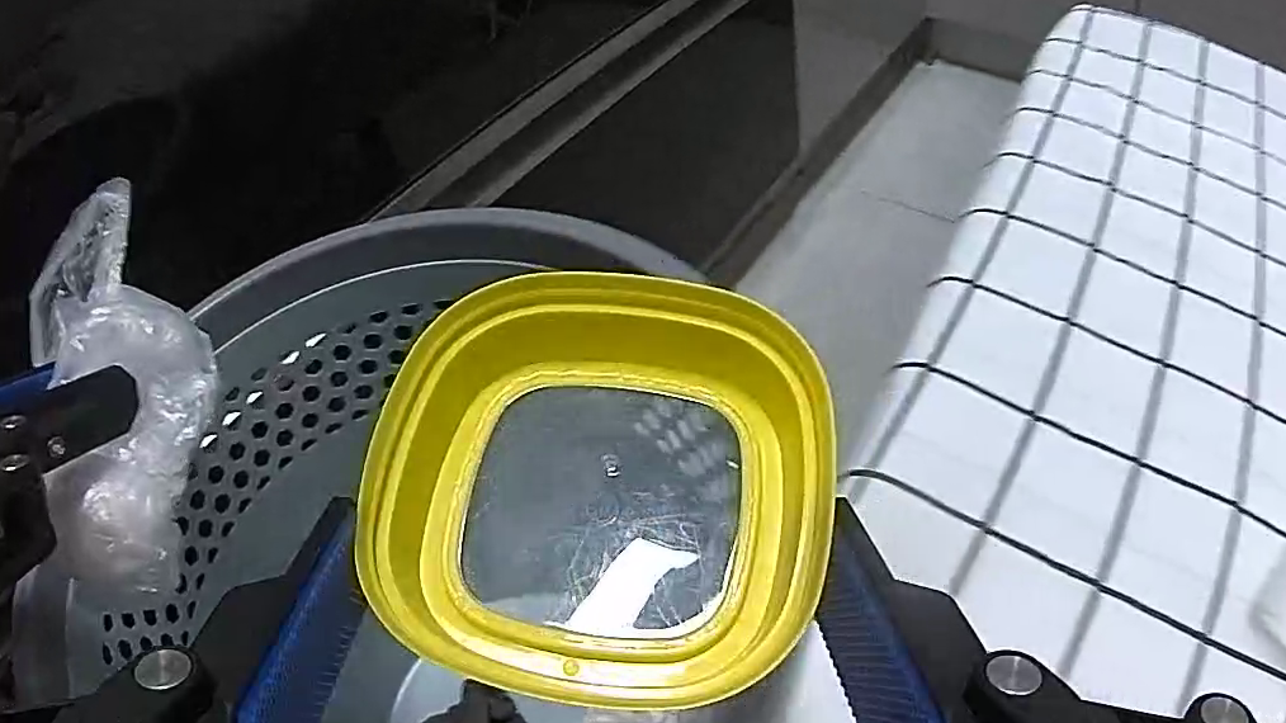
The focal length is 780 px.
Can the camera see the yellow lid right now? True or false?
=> True
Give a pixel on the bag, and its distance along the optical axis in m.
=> <170, 420>, 0.182 metres
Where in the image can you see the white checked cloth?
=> <1219, 256>
